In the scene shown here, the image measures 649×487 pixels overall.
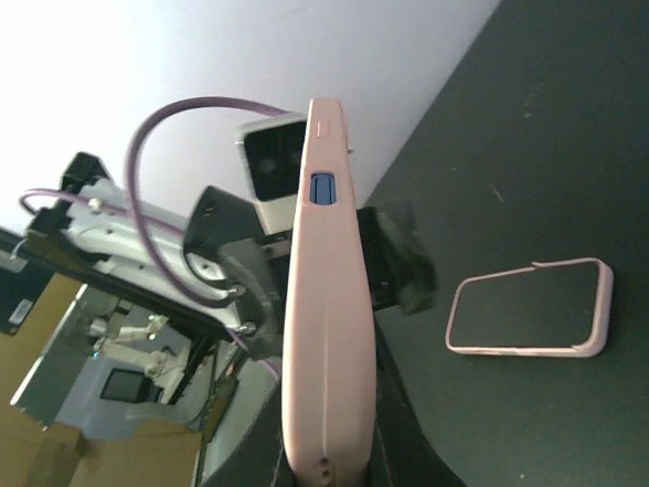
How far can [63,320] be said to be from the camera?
993 millimetres

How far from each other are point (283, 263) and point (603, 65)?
39.4 cm

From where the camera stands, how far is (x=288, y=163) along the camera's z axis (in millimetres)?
244

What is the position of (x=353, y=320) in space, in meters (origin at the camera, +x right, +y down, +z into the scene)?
(0.004, 0.012, 0.067)

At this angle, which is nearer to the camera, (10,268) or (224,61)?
(224,61)

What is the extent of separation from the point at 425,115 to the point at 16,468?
362.0cm

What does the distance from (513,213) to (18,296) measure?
101.0 cm

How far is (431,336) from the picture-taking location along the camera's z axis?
0.47 meters

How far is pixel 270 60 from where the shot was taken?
745 mm

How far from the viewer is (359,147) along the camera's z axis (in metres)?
0.83

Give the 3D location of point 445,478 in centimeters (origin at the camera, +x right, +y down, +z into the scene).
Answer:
(1.5, 2.9, 5.3)

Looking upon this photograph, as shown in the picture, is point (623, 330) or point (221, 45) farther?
point (221, 45)

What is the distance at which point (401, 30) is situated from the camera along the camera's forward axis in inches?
29.49

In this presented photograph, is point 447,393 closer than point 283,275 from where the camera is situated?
No

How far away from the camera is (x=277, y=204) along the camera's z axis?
0.835ft

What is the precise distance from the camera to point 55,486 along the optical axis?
3.02 meters

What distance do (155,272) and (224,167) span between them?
399 mm

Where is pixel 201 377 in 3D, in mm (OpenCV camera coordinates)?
(-427, 463, 1488)

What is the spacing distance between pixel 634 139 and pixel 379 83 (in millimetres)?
498

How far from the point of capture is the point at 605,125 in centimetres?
38.7

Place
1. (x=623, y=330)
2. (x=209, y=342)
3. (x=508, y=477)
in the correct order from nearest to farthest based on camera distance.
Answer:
(x=623, y=330), (x=508, y=477), (x=209, y=342)

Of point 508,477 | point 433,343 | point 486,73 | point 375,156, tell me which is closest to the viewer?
point 508,477

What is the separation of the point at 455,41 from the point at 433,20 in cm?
5.5
